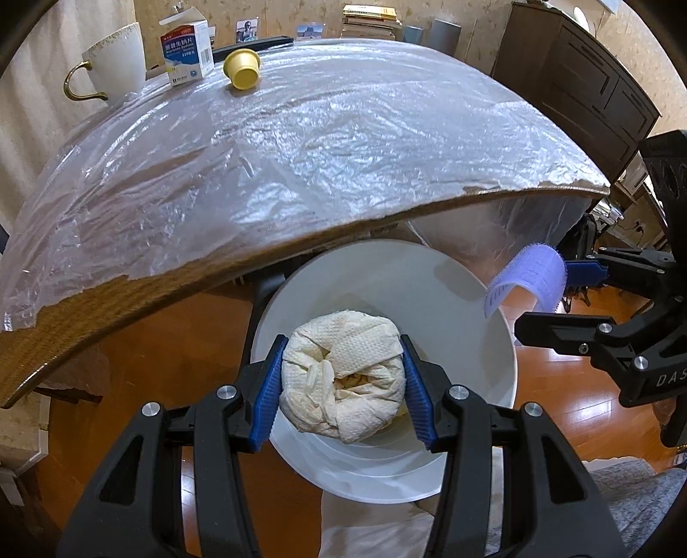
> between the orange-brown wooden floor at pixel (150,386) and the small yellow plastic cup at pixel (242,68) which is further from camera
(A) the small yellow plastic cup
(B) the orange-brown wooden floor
B
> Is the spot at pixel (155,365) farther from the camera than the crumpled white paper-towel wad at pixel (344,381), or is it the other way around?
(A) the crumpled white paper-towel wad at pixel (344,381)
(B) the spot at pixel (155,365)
B
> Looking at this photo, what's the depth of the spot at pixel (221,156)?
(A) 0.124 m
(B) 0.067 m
A
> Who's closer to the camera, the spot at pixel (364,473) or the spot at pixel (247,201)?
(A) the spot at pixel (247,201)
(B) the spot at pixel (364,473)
A
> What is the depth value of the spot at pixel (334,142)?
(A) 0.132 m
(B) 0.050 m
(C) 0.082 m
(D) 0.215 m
A
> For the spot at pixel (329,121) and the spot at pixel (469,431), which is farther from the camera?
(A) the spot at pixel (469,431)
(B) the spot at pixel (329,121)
B
